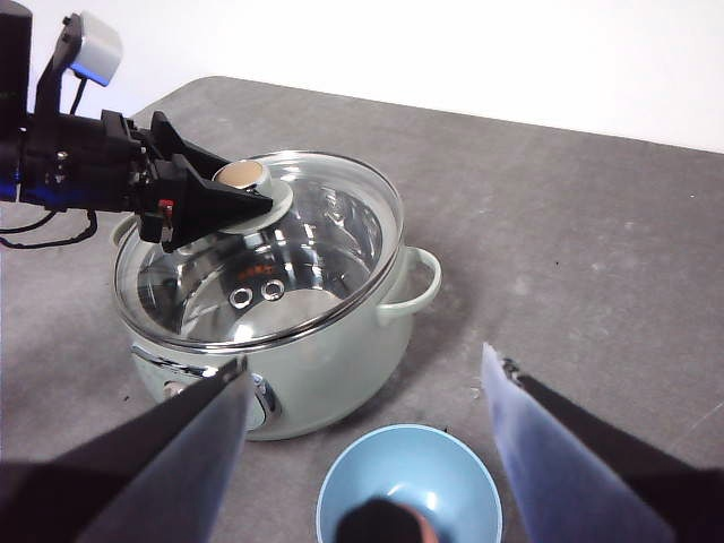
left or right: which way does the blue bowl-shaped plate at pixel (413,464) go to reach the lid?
left
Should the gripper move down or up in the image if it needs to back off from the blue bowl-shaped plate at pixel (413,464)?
up
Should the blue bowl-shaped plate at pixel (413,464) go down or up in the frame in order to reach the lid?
up
